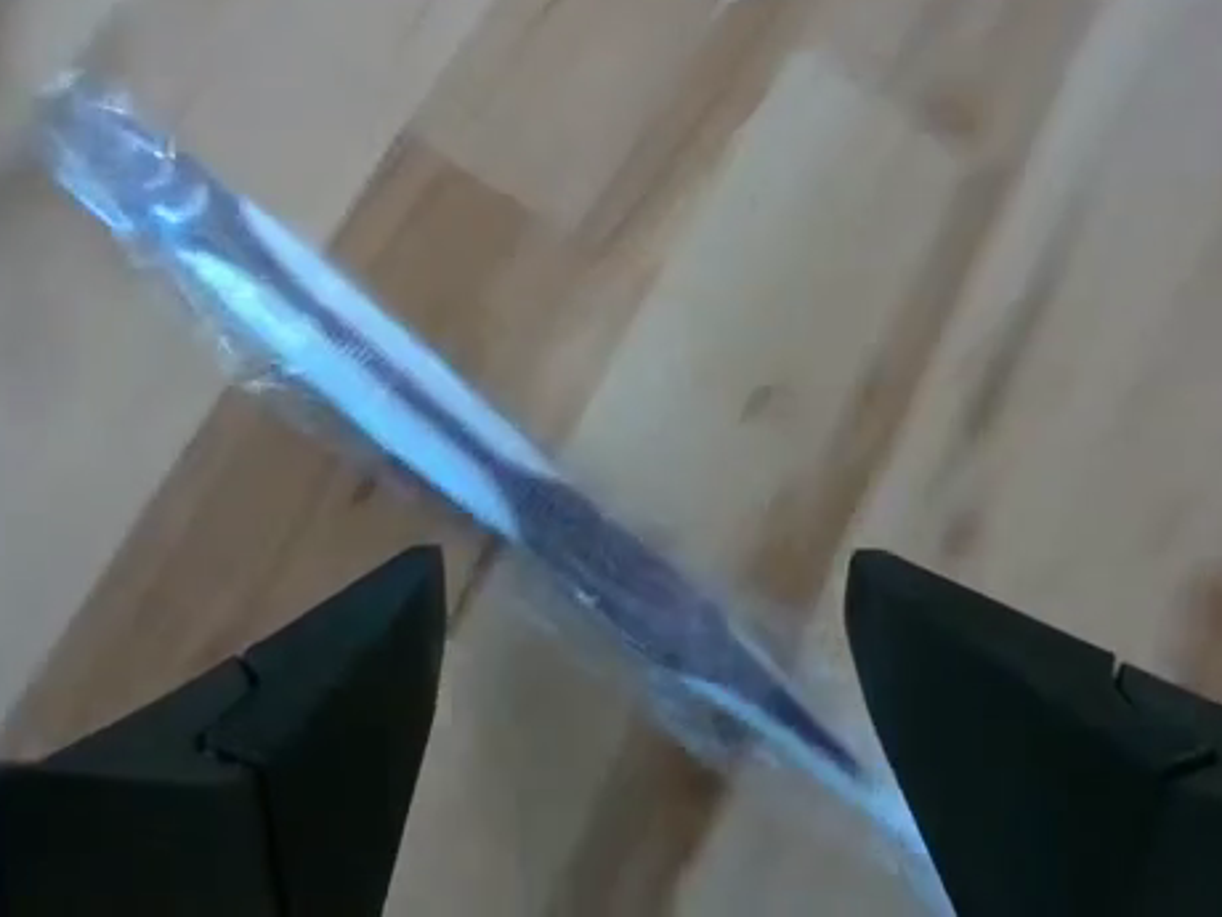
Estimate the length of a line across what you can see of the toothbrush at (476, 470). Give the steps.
Physical size ≈ 14.7 cm
Edge pixels: (52, 116), (872, 800)
Size in the image = √((872 − 52)² + (800 − 116)²) = 1068 px
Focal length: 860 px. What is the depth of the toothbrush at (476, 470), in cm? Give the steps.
Depth = focal length × physical size ÷ size in the image = 860 × 14.7 ÷ 1068 = 11.8 cm
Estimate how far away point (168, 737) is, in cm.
6.1
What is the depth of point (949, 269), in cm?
13.5
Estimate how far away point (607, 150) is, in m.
0.13
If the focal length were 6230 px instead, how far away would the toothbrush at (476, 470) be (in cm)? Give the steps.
Depth = focal length × physical size ÷ size in the image = 6230 × 14.7 ÷ 1068 = 85.8 cm
